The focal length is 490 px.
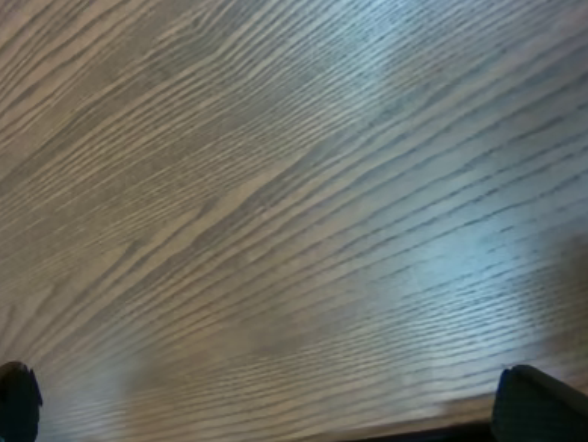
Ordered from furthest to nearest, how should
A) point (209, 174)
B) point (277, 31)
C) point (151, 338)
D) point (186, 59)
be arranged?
1. point (151, 338)
2. point (209, 174)
3. point (186, 59)
4. point (277, 31)

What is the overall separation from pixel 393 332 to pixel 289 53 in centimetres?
17.5

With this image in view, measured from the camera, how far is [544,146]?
0.23 meters

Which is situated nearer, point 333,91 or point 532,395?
point 532,395

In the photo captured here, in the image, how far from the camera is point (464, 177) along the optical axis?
0.25 m

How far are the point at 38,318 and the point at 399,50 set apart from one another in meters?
0.38

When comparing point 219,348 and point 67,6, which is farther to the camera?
point 219,348

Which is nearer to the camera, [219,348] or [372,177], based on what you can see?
[372,177]

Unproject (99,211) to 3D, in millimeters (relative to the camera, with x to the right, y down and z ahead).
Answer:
(-139, -7, 342)

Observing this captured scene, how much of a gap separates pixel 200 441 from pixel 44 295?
7.25 inches

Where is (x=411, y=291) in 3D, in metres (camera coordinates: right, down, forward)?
(0.068, 0.040, 0.288)

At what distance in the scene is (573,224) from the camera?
24.2cm

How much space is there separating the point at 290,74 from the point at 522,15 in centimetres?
10.8

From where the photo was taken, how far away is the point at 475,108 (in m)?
0.23

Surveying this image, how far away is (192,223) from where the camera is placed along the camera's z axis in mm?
319

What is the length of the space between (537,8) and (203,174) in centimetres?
19.2

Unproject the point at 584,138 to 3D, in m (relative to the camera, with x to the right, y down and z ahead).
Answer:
(0.129, -0.037, 0.224)

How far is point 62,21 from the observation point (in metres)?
0.28

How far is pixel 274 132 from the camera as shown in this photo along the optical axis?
27.1cm

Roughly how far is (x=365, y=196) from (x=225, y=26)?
4.59 inches

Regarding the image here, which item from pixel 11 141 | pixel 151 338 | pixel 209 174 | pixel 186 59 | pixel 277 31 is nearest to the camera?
pixel 277 31

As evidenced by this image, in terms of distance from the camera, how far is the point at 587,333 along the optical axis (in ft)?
0.87

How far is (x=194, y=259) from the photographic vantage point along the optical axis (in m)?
0.33
